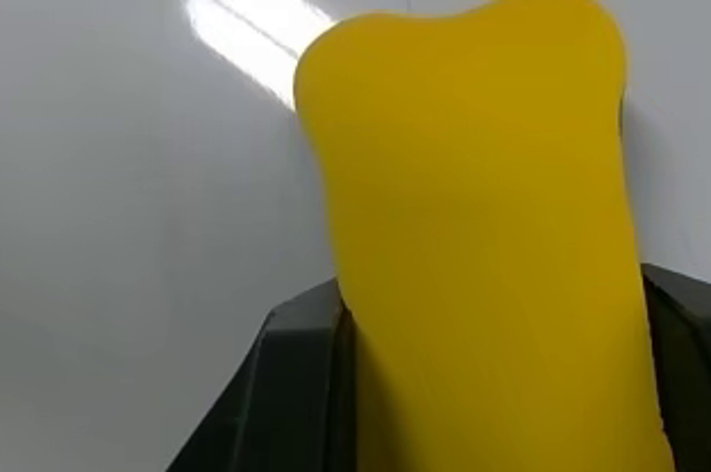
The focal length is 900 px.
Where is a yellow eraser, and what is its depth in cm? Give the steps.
Position in the image: (514, 459)
Edge pixels: (357, 339), (643, 305)
Apparent size = √((643 - 357)² + (339 - 305)²) = 288 px
Physical size ≈ 2.7 cm
Depth = focal length × physical size / apparent size = 900 × 2.7 / 288 = 8.4 cm
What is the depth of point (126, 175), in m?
0.123
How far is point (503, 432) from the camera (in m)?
0.082
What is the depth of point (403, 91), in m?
0.096
